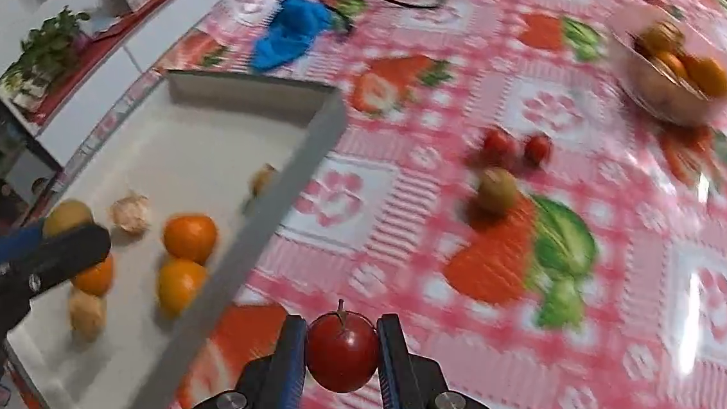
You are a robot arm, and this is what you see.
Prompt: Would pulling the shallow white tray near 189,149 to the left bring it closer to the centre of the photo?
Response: No

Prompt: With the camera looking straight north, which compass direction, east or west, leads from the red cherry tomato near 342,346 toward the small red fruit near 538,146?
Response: East

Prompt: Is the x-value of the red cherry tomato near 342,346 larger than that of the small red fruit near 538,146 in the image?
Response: No

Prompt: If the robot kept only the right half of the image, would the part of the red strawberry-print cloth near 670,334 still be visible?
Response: Yes

